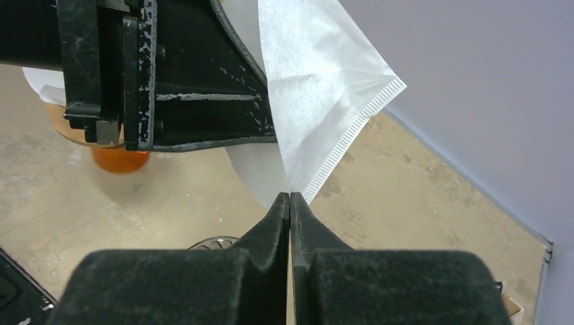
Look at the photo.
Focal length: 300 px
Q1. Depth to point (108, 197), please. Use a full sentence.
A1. The range from the camera to point (108, 197) is 0.475 m.

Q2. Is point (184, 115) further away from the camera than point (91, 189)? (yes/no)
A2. no

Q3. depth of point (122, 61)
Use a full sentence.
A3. The photo places point (122, 61) at a depth of 0.112 m.

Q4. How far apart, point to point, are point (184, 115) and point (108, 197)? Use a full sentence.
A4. The actual distance between point (184, 115) and point (108, 197) is close to 0.428 m.

